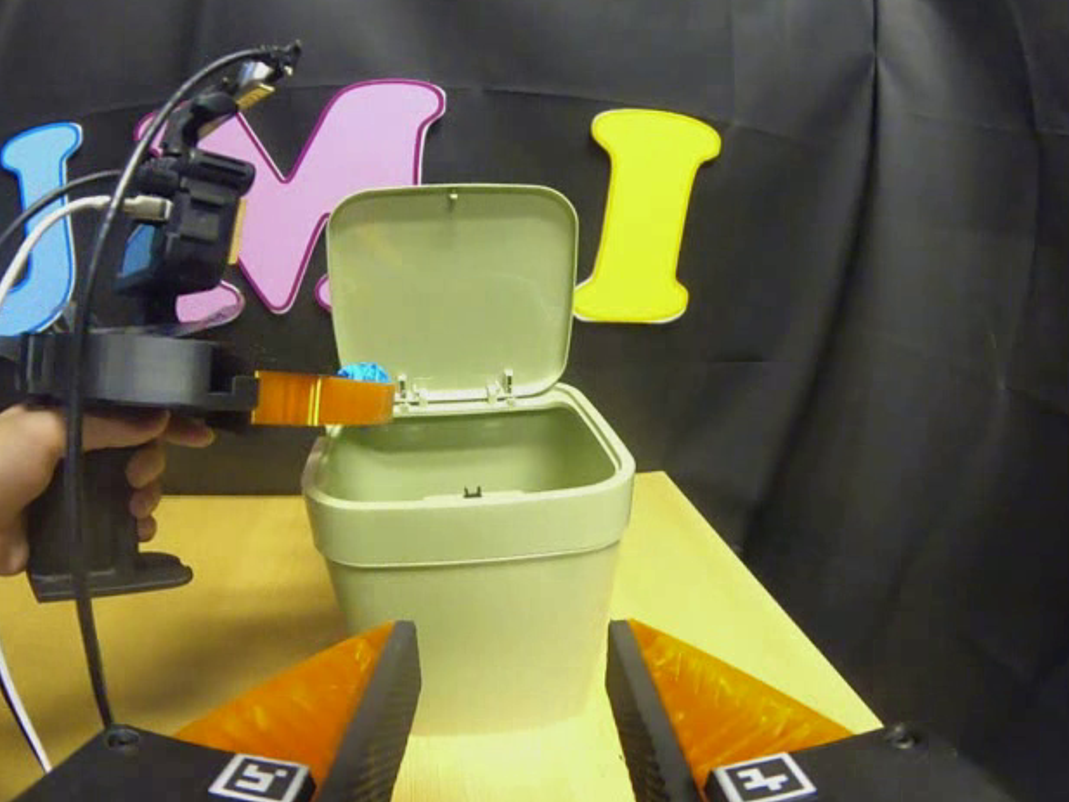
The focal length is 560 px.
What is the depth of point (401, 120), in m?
0.512
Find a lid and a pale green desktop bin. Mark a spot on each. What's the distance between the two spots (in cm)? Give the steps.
Lid: at (447, 252), depth ≈ 41.1 cm
Pale green desktop bin: at (423, 508), depth ≈ 27.8 cm
Offset in the image plane ≈ 19.0 cm
Depth offset = 41.1 − 27.8 = 13.3 cm
Distance = √(offset in the image plane² + depth offset²) = √(19.0² + 13.3²) = 23.2 cm
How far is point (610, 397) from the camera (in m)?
0.739
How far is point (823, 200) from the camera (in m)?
0.634
